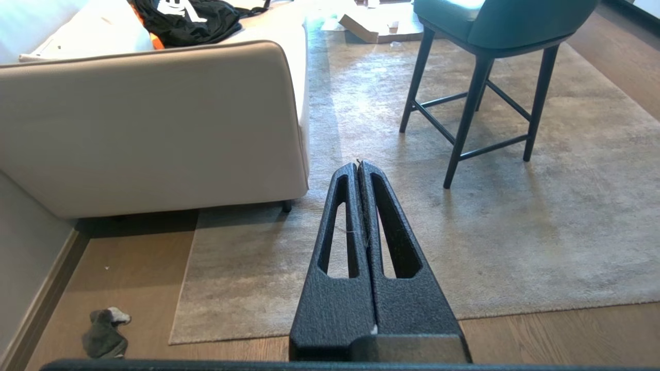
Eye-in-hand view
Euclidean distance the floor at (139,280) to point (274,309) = 19in
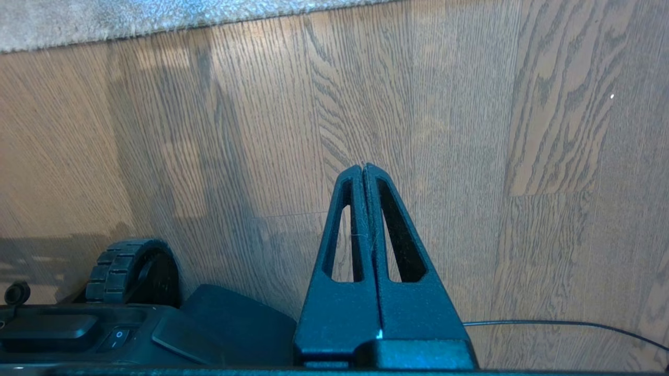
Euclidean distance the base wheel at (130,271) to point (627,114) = 27in
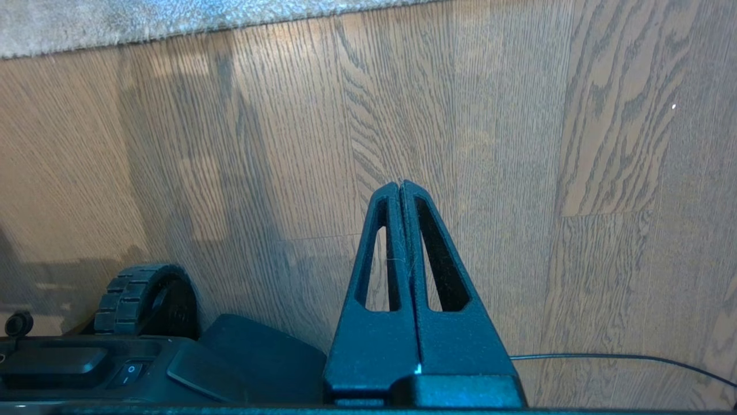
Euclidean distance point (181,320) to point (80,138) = 11in
